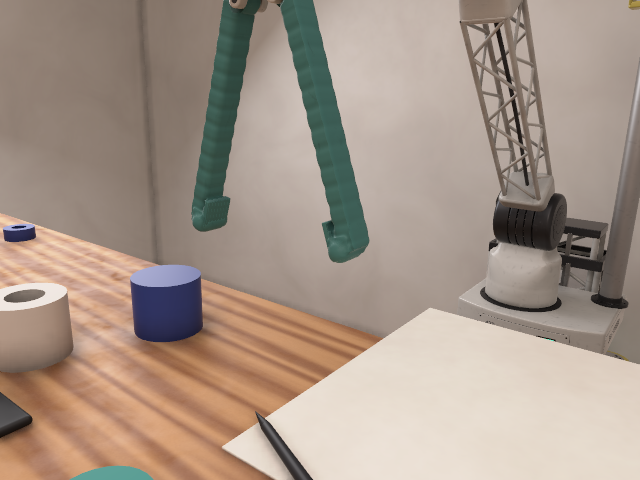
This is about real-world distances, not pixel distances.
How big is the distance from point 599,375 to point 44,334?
63.7 centimetres

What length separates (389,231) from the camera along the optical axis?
2.239 metres

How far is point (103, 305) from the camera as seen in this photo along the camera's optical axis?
2.572ft

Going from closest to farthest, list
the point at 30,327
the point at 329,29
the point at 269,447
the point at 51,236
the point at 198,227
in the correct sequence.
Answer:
1. the point at 269,447
2. the point at 30,327
3. the point at 198,227
4. the point at 51,236
5. the point at 329,29

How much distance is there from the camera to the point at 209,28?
8.679 ft

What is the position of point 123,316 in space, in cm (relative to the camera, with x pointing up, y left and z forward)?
(-10.9, 27.9, 74.7)

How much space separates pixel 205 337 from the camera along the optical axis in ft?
2.254

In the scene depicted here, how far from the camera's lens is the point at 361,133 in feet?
7.307

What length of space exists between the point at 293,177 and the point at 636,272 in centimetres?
146.0

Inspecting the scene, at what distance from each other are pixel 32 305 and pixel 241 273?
228.2cm

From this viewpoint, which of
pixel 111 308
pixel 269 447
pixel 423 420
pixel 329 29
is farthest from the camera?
pixel 329 29

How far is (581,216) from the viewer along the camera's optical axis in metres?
1.769

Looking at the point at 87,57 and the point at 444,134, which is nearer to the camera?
the point at 444,134

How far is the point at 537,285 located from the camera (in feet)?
4.352

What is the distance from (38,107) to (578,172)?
2.438m

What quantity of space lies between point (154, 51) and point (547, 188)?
2412 millimetres

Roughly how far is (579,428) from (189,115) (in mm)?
2691

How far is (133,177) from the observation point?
3079 millimetres

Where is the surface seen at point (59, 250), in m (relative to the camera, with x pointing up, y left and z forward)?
(-0.021, 0.521, 1.051)

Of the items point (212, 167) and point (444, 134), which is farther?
point (444, 134)

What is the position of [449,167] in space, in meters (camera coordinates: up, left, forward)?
(0.279, -0.497, 2.019)

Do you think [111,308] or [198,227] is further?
[111,308]

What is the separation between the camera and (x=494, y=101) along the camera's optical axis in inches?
73.51
